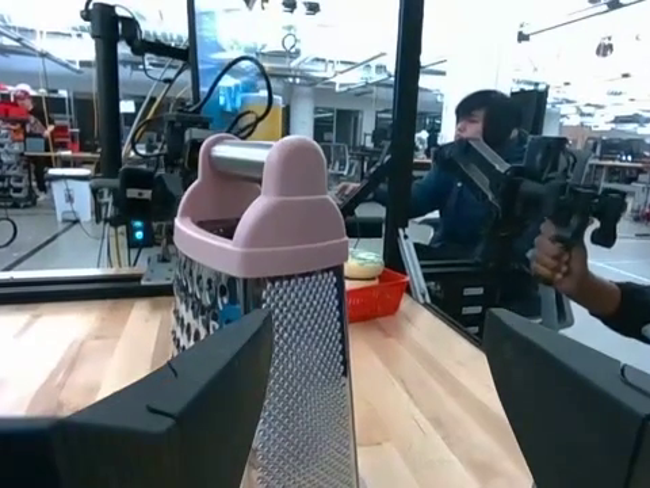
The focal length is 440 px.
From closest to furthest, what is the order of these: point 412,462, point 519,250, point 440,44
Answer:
point 412,462
point 519,250
point 440,44

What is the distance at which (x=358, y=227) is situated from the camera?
3.788ft

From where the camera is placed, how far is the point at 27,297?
68.3cm

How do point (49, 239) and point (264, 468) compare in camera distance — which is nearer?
point (264, 468)

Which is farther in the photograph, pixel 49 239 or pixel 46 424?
pixel 49 239

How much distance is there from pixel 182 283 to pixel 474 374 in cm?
36.9

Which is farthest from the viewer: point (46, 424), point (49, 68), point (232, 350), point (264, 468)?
point (49, 68)

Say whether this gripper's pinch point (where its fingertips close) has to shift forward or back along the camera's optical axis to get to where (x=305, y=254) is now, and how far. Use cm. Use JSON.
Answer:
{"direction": "forward", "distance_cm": 11.6}

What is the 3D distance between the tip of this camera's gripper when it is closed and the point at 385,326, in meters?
0.541

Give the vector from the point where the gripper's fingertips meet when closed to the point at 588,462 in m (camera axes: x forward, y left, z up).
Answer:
(-0.041, -0.028, -0.015)

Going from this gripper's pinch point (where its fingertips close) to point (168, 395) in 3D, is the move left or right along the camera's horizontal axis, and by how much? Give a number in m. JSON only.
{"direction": "left", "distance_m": 0.037}

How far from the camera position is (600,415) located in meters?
0.065

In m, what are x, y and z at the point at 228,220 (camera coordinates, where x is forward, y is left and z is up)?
(0.298, 0.065, 0.016)

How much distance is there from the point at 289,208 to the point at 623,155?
491.6cm

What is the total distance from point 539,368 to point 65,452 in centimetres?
7.7

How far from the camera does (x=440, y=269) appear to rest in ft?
2.837

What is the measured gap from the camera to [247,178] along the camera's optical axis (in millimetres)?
271

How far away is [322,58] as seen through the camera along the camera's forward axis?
4293 millimetres

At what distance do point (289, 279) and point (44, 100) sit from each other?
18.005 feet

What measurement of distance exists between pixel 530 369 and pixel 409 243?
724 millimetres

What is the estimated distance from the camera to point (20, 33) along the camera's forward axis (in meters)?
4.458

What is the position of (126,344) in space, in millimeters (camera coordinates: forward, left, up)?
(558, 249, -127)

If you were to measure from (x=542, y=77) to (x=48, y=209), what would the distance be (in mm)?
5564

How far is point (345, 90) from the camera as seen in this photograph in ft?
14.248

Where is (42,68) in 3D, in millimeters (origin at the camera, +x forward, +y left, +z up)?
(4597, 2894, 1801)

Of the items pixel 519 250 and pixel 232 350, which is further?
pixel 519 250

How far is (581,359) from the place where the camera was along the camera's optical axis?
0.075 m
